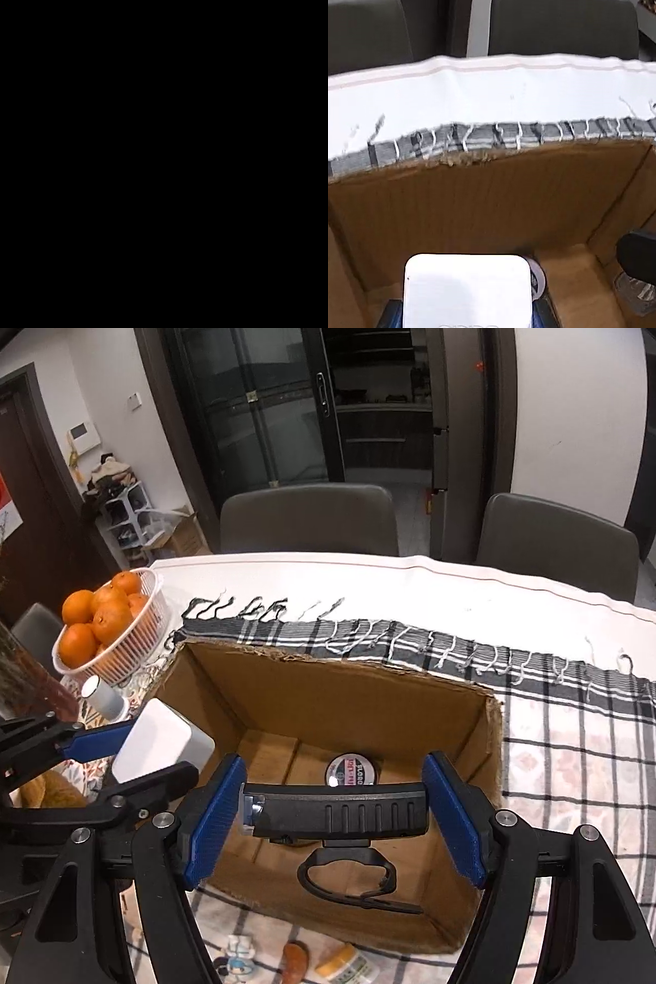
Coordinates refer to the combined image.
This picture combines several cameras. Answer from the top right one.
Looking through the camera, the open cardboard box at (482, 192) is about 8 inches away.
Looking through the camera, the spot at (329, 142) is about 15 inches away.
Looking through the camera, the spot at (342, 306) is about 6 inches away.
